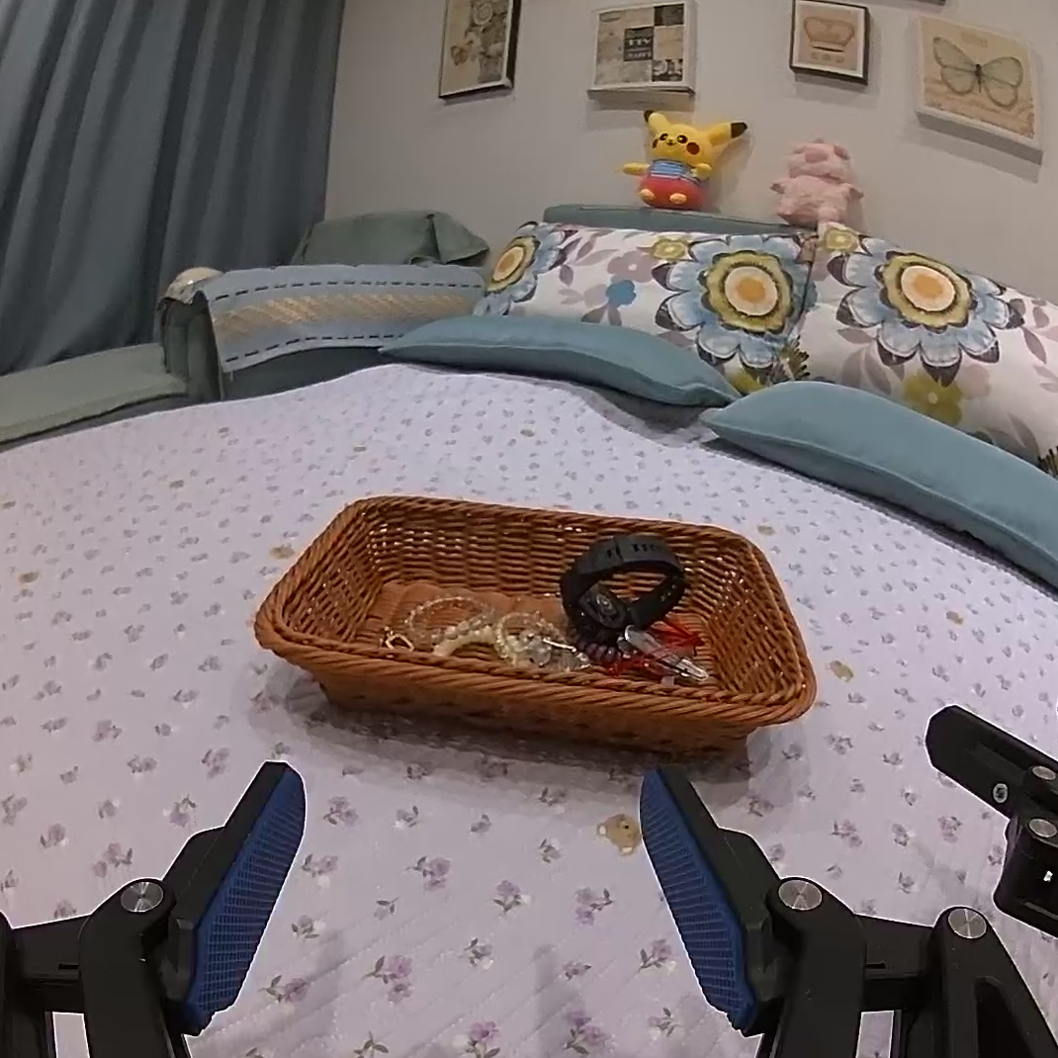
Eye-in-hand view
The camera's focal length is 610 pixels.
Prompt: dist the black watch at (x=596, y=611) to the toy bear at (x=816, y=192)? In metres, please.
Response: About 1.136 metres.

